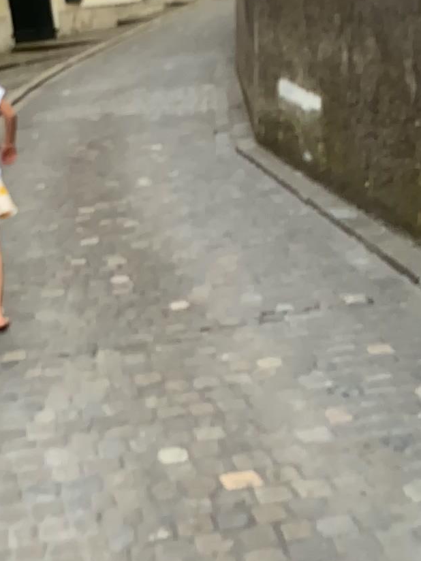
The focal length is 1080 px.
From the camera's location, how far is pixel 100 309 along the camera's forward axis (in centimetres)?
445

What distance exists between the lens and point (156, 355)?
3.94 meters

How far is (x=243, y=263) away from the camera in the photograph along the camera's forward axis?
16.1 ft

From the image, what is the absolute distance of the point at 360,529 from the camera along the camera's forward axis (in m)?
2.69

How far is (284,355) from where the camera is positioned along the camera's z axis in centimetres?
385

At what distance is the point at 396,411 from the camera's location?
334 cm

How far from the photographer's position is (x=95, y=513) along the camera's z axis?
2.85 metres

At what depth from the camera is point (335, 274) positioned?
470cm
